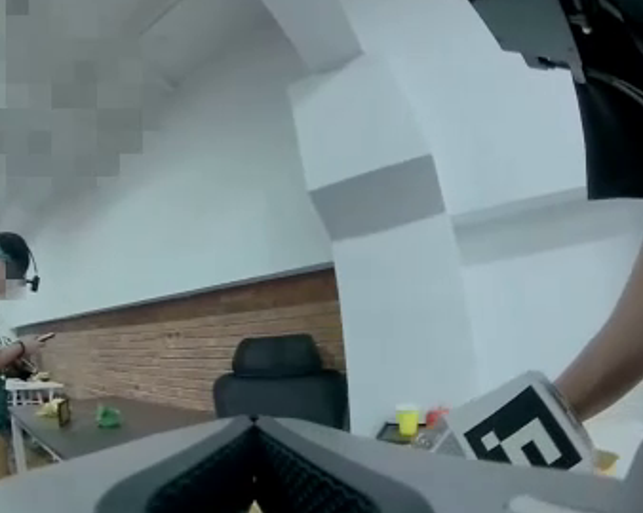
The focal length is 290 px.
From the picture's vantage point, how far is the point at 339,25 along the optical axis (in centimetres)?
91.8

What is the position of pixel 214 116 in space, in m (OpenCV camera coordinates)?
(-0.641, -0.904, 1.657)

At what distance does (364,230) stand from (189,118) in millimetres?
1516

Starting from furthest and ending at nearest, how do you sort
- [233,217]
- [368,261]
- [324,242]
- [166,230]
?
[166,230] > [233,217] > [324,242] > [368,261]

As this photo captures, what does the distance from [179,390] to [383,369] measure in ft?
4.050

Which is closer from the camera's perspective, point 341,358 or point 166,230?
point 341,358

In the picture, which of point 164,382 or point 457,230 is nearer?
point 457,230

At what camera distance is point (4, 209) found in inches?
101.80

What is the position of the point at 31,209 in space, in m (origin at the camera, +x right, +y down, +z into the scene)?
(-3.977, -0.761, 2.763)

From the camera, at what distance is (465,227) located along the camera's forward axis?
1065mm

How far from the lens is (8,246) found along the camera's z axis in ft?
2.426

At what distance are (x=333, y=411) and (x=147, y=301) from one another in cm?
130.7

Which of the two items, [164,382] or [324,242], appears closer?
[324,242]

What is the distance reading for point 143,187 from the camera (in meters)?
1.800

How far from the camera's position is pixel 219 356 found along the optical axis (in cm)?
142.4

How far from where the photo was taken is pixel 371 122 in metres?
1.000

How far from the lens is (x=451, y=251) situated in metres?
0.960

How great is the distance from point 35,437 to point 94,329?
1402 mm

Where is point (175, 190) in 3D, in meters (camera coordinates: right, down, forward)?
(-0.891, -0.430, 1.637)

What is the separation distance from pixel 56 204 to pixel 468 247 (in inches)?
160.61

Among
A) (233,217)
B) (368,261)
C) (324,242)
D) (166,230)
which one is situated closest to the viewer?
(368,261)

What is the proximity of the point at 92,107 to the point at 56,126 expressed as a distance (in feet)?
1.526

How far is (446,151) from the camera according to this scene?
1.082 meters
